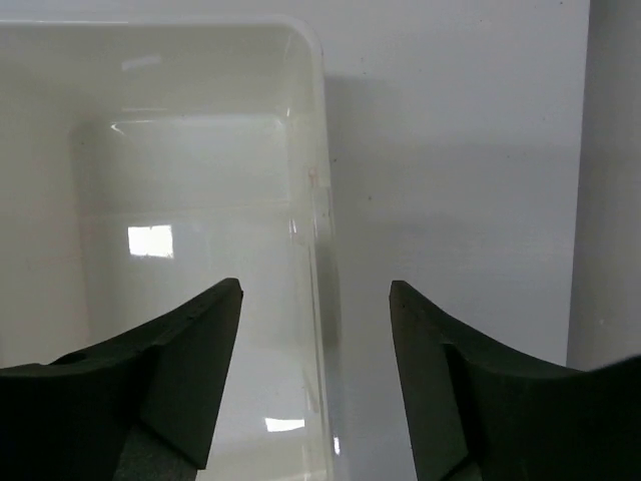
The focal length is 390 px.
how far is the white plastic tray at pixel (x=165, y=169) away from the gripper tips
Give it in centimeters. 13.3 centimetres
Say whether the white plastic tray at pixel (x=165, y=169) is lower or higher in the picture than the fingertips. higher
